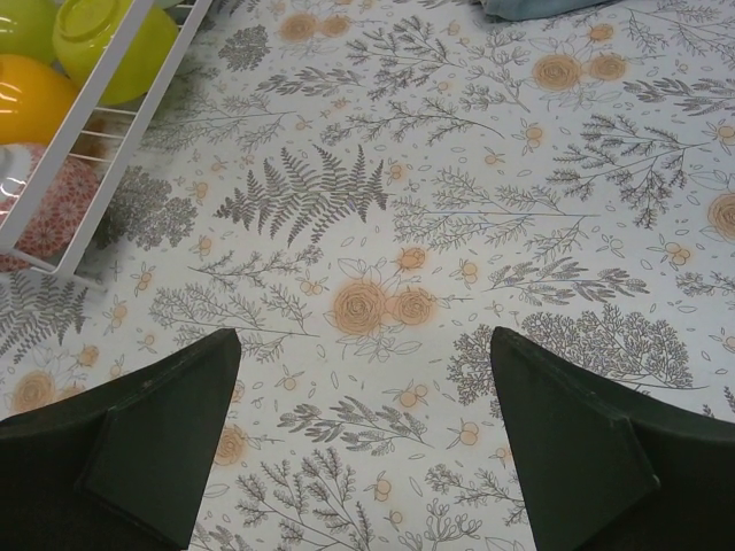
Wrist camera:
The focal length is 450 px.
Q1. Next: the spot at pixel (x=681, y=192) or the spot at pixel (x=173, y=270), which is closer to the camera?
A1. the spot at pixel (x=681, y=192)

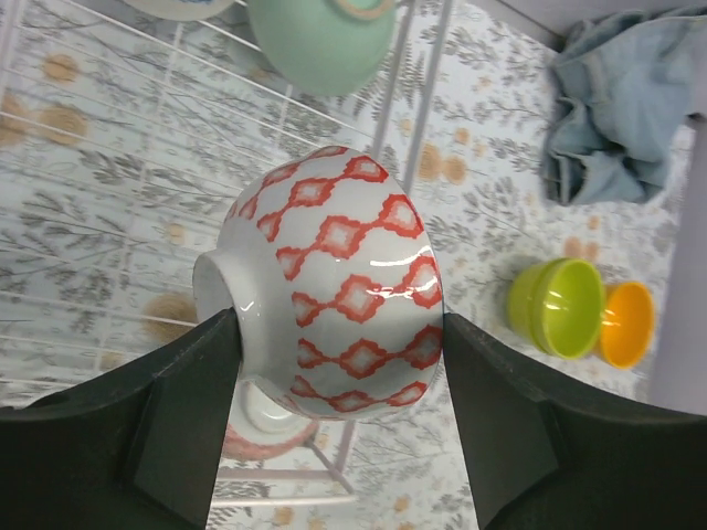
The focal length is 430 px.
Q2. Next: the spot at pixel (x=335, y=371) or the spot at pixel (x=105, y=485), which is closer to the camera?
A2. the spot at pixel (x=105, y=485)

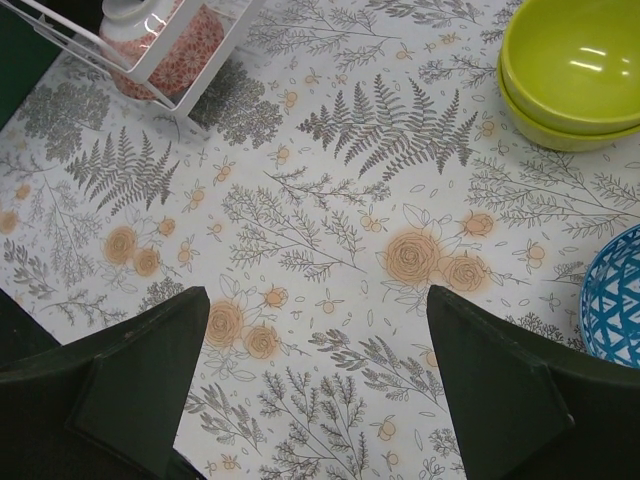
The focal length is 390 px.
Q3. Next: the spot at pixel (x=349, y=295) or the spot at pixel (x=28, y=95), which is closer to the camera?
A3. the spot at pixel (x=349, y=295)

